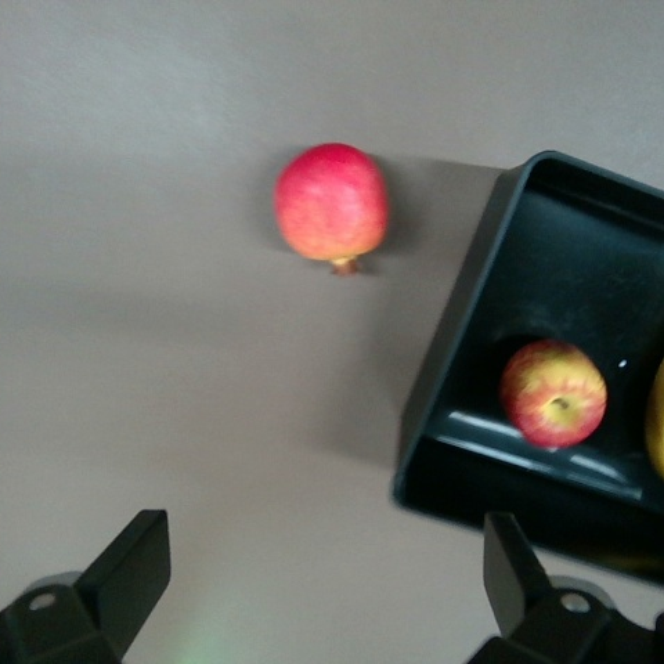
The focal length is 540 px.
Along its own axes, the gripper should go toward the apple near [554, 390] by 5.6 inches right and 0.3 inches up.
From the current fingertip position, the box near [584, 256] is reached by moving 7.1 inches right, 4.0 inches up and 9.9 inches forward.
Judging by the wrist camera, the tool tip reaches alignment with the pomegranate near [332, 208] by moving up.
